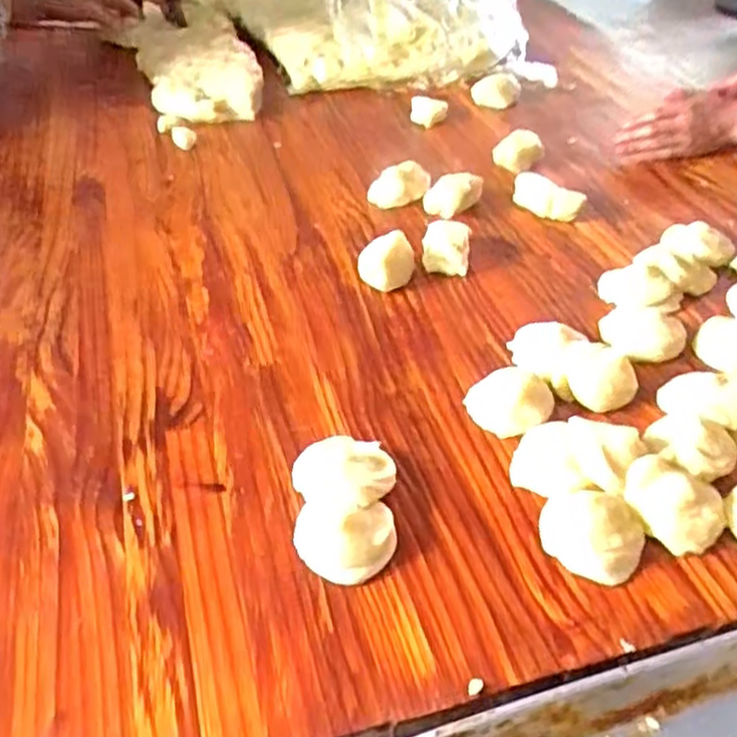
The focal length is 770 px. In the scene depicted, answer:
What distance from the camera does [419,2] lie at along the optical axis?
5.243 feet

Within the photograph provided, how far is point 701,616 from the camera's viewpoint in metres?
0.586

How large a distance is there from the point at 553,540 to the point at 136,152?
0.870 m

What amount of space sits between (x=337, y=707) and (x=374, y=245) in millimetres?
547

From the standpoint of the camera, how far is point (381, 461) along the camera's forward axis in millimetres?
675

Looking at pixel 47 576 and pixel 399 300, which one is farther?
pixel 399 300

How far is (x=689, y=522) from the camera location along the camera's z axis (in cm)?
61.9

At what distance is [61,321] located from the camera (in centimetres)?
86.4

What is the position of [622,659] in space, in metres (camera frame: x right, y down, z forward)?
(0.183, 0.210, 0.552)

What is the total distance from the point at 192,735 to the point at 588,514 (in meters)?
0.341

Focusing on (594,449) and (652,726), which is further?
(594,449)

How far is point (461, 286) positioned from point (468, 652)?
1.524 ft

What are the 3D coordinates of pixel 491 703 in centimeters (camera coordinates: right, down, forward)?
(8.5, 23.0, 52.7)

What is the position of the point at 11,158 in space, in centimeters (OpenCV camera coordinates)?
(-54.4, -32.1, 116.8)

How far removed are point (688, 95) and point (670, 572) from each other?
0.814 meters

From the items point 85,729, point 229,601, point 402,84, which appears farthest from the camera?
point 402,84

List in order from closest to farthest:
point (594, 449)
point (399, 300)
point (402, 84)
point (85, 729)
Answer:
point (85, 729) < point (594, 449) < point (399, 300) < point (402, 84)

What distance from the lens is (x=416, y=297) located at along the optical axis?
2.946 ft

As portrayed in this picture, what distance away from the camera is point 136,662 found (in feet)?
1.821

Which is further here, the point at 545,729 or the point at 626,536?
the point at 626,536

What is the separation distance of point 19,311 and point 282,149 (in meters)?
0.549

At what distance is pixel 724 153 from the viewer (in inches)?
45.56

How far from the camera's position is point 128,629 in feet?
1.876
